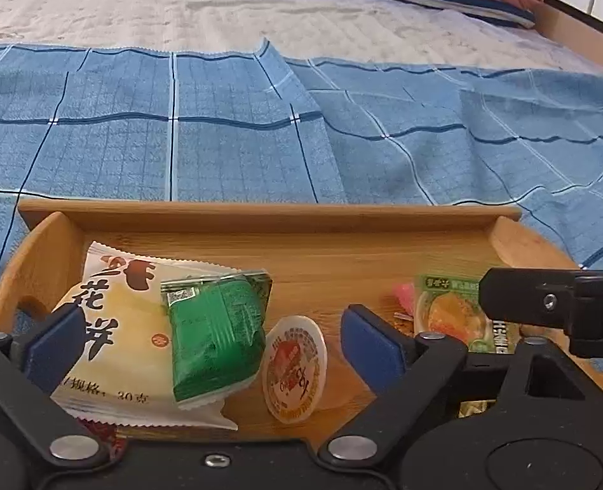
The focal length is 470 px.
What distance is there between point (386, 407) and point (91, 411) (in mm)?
126

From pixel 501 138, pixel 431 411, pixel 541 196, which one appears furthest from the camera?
pixel 501 138

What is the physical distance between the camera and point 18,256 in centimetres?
20.3

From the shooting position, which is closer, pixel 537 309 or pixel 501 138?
pixel 537 309

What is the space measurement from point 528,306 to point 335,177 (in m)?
0.242

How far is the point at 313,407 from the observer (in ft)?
0.615

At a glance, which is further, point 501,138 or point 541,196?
point 501,138

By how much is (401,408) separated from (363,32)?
0.823m

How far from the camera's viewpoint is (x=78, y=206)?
0.851 ft

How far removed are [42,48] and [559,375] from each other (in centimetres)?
60.7

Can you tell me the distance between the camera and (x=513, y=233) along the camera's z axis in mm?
348

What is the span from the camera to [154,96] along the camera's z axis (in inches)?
16.22

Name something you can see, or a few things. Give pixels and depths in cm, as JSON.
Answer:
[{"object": "small jelly cup", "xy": [295, 370], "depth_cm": 20.0}, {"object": "green packet", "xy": [213, 335], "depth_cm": 17.7}, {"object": "white cake packet", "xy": [118, 323], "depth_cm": 18.9}, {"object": "wooden tray", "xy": [264, 218], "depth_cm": 29.8}]

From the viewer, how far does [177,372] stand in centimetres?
16.8

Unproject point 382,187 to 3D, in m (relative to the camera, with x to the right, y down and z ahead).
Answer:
(0.067, -0.046, 0.385)

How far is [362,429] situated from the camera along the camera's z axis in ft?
0.230

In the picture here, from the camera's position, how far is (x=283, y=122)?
40.9 cm

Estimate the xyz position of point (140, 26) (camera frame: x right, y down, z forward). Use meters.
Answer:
(-0.230, -0.320, 0.614)
